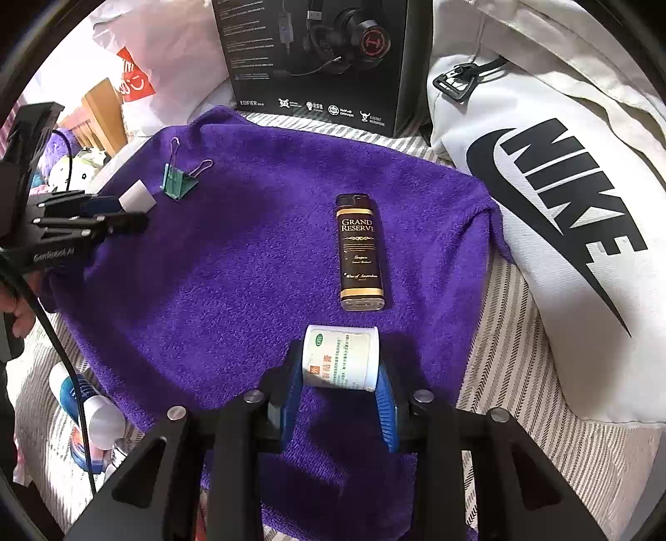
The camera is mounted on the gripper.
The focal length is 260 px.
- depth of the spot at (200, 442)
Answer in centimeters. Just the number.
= 6.1
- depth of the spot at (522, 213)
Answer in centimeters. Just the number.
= 11.5
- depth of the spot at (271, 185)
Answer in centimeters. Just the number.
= 18.3
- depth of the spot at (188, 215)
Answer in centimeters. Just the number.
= 17.6
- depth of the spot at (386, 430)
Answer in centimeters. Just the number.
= 7.6
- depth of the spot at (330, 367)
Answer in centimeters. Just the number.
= 10.0
